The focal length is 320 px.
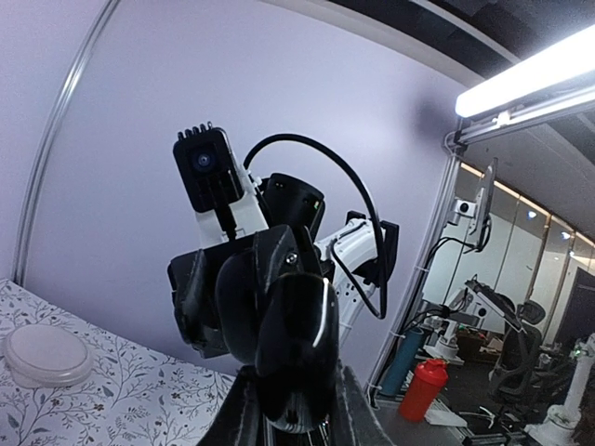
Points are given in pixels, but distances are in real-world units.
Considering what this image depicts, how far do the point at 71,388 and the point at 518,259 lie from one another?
4.90m

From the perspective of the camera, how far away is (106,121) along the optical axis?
672mm

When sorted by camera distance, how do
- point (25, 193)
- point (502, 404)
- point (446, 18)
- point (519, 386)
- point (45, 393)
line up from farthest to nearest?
1. point (502, 404)
2. point (519, 386)
3. point (446, 18)
4. point (25, 193)
5. point (45, 393)

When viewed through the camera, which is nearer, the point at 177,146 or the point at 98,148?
the point at 177,146

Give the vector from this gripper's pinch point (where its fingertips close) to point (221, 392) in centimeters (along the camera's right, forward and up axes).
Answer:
(-15.5, 49.7, -31.7)

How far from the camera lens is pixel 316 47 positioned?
72.6 centimetres

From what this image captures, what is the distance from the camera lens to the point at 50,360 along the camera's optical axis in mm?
400

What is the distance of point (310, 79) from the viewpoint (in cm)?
72.6

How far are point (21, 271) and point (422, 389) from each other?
110.7 cm

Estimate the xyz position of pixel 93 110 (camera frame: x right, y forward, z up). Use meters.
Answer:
(-0.516, 0.667, 0.278)

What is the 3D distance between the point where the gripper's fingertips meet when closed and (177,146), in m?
0.15

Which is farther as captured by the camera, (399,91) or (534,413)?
(534,413)

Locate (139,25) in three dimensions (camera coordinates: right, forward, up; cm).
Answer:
(-41.5, 67.2, 51.8)

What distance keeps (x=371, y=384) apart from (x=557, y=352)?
9.275 ft

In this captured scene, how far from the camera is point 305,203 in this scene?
28.4cm

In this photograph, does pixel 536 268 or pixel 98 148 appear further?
pixel 536 268

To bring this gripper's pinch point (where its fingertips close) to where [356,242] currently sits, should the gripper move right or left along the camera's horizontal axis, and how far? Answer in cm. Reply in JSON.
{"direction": "right", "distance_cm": 8.8}

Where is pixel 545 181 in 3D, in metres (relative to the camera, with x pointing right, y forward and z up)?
(3.138, 3.106, 0.464)

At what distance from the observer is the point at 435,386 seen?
663mm

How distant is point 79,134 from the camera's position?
66.4cm

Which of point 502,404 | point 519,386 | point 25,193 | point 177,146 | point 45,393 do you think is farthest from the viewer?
point 502,404

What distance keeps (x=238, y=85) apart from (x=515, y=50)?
2274mm

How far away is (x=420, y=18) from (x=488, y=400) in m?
3.62

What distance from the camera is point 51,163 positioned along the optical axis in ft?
2.15

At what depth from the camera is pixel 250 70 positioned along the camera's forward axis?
2.328ft

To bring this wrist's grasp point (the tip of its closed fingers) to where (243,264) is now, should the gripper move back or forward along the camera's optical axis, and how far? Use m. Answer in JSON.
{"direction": "forward", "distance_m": 0.060}

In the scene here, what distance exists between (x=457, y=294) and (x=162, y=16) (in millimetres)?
1095
